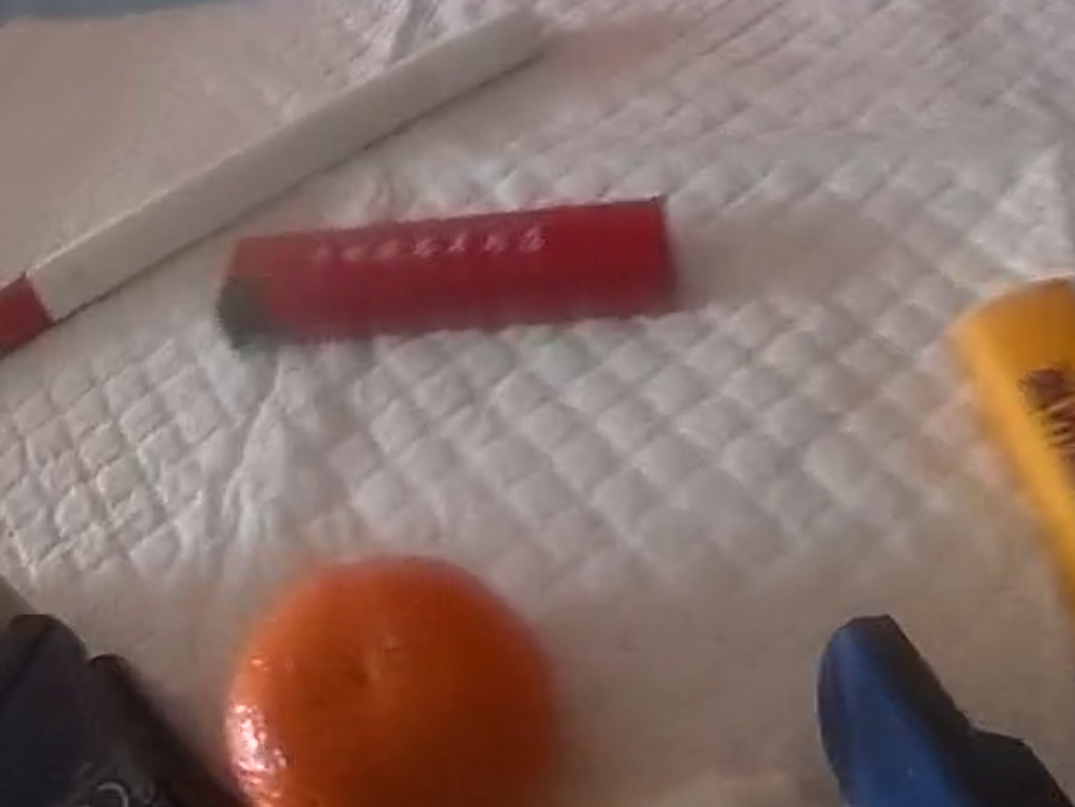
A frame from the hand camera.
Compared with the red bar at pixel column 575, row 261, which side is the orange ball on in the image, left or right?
left
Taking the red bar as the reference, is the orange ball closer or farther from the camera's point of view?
closer
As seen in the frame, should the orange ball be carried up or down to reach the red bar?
up
